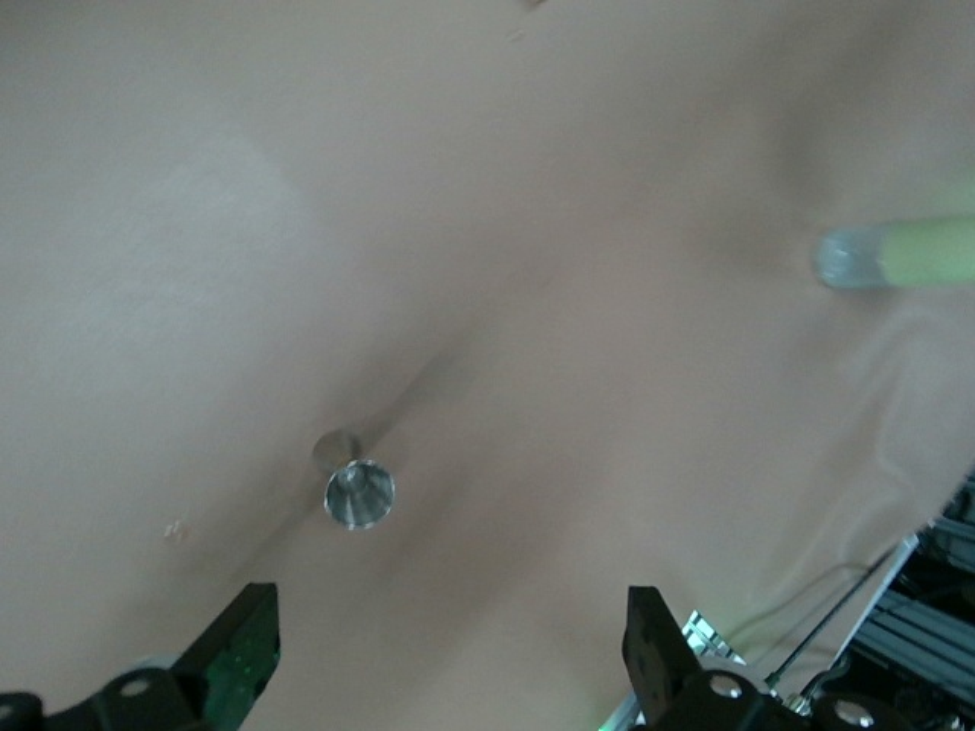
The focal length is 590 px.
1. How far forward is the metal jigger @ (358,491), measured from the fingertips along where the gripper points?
Approximately 24.1 centimetres
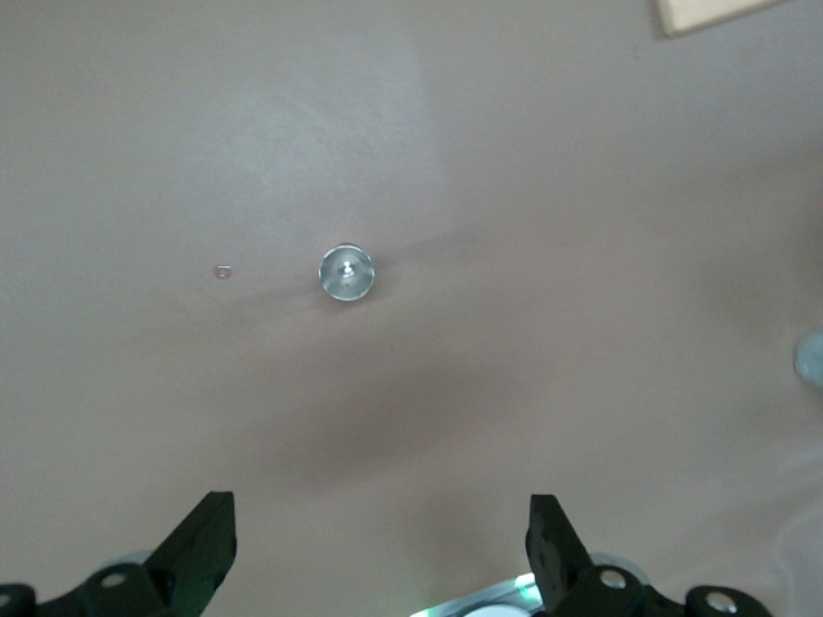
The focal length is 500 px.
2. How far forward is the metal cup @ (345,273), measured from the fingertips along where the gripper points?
Approximately 28.4 centimetres
